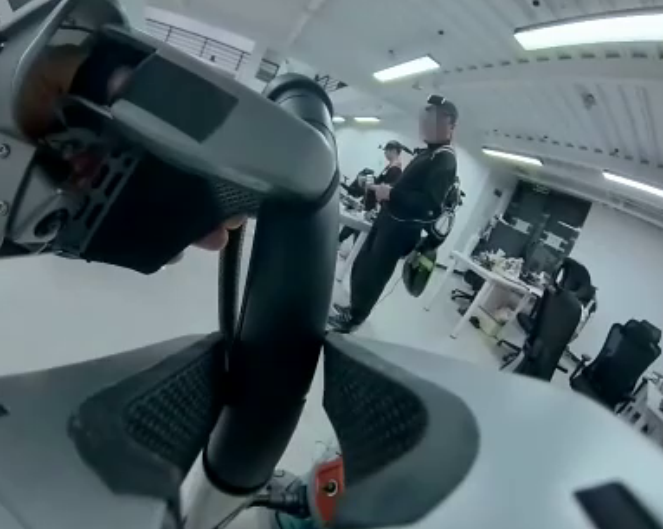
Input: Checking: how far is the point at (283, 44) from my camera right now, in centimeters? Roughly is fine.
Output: That's 334 centimeters.
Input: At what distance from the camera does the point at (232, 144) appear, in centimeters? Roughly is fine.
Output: Looks like 7 centimeters.
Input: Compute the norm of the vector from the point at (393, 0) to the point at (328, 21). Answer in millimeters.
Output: Somewhere around 1116 millimeters.
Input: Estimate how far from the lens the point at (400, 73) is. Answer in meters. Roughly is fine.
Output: It's about 2.68 meters away.
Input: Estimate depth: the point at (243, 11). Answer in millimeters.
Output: That's 2677 millimeters.
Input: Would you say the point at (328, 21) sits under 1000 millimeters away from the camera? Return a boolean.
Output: false
